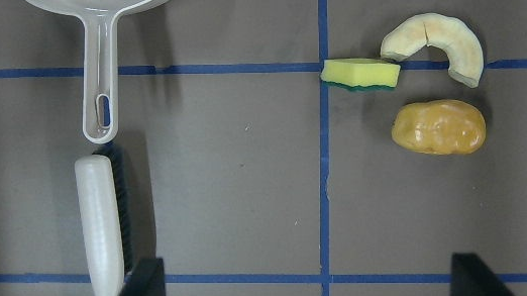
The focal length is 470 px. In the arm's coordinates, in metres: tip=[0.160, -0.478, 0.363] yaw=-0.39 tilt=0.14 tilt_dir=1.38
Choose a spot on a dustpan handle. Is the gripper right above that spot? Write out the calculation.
Dustpan handle: at (100, 61)
Spot straight below the gripper: (295, 161)
Error right in the picture ~ -0.188 m
Error up in the picture ~ 0.109 m
Picture right, in the arm's axes = (cos(yaw), sin(yaw)) = (cos(-0.39), sin(-0.39)) = (0.925, -0.380)
Picture up, in the arm's axes = (-sin(yaw), cos(yaw)) = (0.380, 0.925)
Move = error right * picture right + error up * picture up = -0.188 * (0.925, -0.380) + 0.109 * (0.380, 0.925) = (-0.132, 0.172) m
Goal = tip + move = (0.160, -0.478) + (-0.132, 0.172) = (0.028, -0.306) m
Length of the move = sqrt((-0.132)**2 + 0.172**2) = 0.217 m
Lined up (within 0.02 m)? 0.217 >= 0.02, so no
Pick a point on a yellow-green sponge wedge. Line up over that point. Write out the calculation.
Yellow-green sponge wedge: at (353, 74)
Spot straight below the gripper: (295, 161)
Error right in the picture ~ 0.061 m
Error up in the picture ~ 0.092 m
Picture right, in the arm's axes = (cos(yaw), sin(yaw)) = (cos(-0.39), sin(-0.39)) = (0.925, -0.380)
Picture up, in the arm's axes = (-sin(yaw), cos(yaw)) = (0.380, 0.925)
Move = error right * picture right + error up * picture up = 0.061 * (0.925, -0.380) + 0.092 * (0.380, 0.925) = (0.091, 0.062) m
Goal = tip + move = (0.160, -0.478) + (0.091, 0.062) = (0.251, -0.416) m
Length of the move = sqrt(0.091**2 + 0.062**2) = 0.110 m
Lined up already (within 0.02 m)? 0.110 >= 0.02, so no
